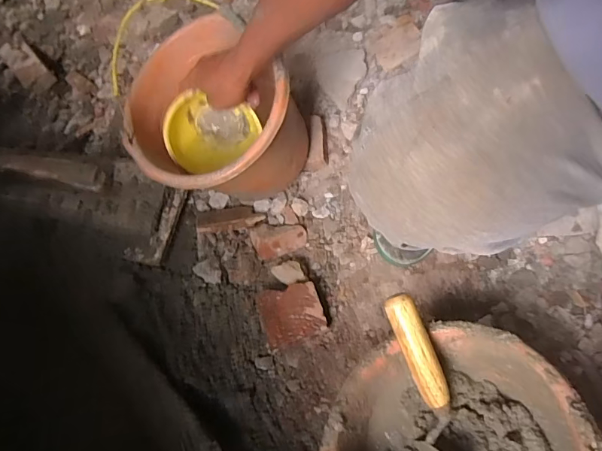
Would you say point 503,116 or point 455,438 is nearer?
point 503,116

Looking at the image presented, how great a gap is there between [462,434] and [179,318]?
42.3 cm

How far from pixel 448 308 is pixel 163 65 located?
1.838 feet

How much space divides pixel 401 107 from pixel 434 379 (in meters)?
0.300

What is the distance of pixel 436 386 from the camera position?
0.436m

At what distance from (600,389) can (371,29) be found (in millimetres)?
681

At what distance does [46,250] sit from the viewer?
692 mm

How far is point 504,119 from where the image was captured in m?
0.241

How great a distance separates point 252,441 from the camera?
573 mm

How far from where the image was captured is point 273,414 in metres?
0.591

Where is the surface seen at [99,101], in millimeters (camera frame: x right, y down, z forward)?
(-383, -236, 833)

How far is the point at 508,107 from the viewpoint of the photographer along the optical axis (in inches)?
9.52

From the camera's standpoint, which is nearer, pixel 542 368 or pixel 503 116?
pixel 503 116

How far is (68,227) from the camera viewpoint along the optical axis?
0.700 metres

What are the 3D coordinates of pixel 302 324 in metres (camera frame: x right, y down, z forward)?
(0.003, 0.140, 0.605)

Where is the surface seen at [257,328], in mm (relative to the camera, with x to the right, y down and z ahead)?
(-66, 158, 654)

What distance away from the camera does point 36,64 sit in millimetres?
835

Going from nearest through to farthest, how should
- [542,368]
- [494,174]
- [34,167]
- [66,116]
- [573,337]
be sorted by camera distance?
[494,174] → [542,368] → [573,337] → [34,167] → [66,116]

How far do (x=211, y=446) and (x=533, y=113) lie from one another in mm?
510

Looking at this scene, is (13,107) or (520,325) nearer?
(520,325)

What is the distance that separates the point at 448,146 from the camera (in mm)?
242

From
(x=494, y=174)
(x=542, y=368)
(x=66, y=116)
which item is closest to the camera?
(x=494, y=174)

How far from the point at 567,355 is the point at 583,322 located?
1.99 inches
